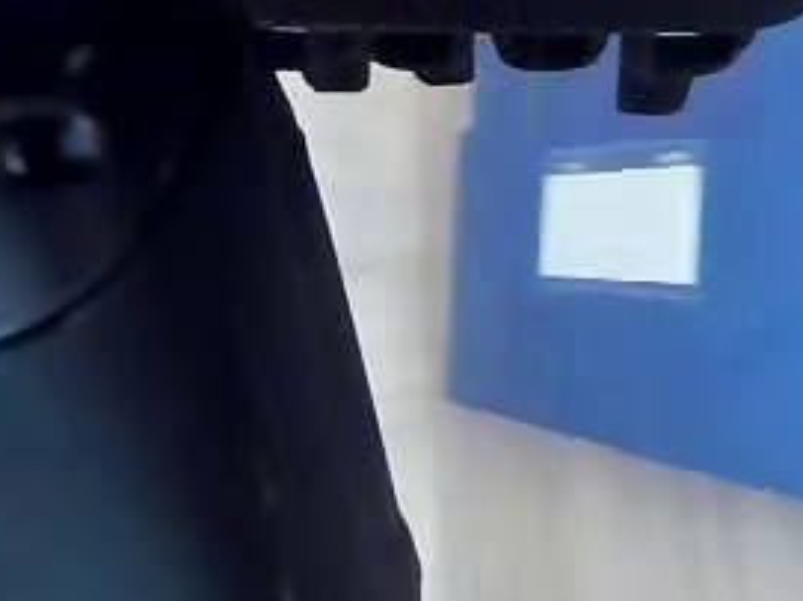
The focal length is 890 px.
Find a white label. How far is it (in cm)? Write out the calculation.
Location: (617, 226)
Edges: (620, 170), (620, 282)
Size in pixels = 282 - 170 = 112 px
True size ≈ 4.0 cm
Depth = focal length · true size / size in pixels = 890 · 4.0 / 112 = 31.8 cm
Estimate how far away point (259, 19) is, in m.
0.07
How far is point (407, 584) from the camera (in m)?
0.09
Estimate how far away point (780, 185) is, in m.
0.27
